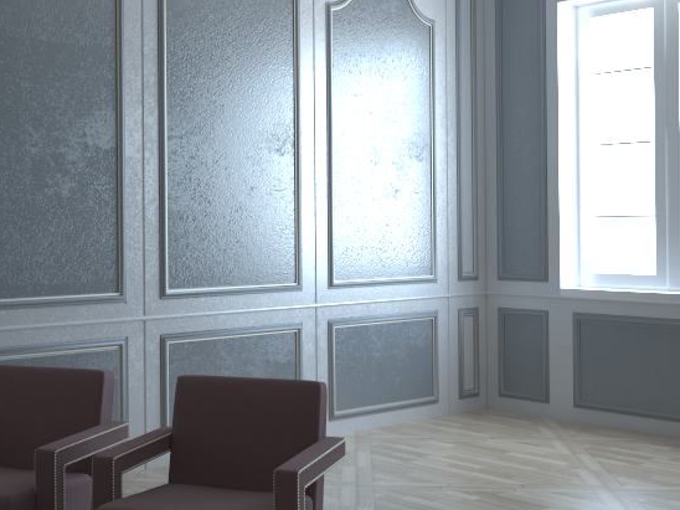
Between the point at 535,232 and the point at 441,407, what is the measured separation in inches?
43.1

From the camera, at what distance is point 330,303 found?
5561 mm

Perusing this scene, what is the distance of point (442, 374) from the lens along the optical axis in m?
6.17

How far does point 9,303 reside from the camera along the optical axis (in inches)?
169

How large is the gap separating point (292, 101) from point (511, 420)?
2.13 m

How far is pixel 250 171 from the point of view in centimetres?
518

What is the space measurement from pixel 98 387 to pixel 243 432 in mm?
508

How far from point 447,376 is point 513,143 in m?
1.36

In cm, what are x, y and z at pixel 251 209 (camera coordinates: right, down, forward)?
(-42, -22, 519)

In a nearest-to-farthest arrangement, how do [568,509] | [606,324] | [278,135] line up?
[568,509], [278,135], [606,324]

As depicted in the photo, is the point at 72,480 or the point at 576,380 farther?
the point at 576,380

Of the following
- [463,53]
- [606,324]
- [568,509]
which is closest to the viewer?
[568,509]

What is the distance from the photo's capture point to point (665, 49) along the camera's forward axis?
5782mm

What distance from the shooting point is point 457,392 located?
6260 mm

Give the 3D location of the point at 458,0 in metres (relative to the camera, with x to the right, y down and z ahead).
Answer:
(0.66, -1.43, 6.21)

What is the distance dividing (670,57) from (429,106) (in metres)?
1.25

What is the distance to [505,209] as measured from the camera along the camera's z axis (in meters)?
6.31

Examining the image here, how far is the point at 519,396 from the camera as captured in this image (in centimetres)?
627

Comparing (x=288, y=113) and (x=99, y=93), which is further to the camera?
(x=288, y=113)

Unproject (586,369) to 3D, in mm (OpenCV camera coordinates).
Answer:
(1293, 600, 5973)

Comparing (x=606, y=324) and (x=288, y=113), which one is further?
(x=606, y=324)

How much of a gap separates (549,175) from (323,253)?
1.41 metres

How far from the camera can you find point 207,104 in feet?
16.4
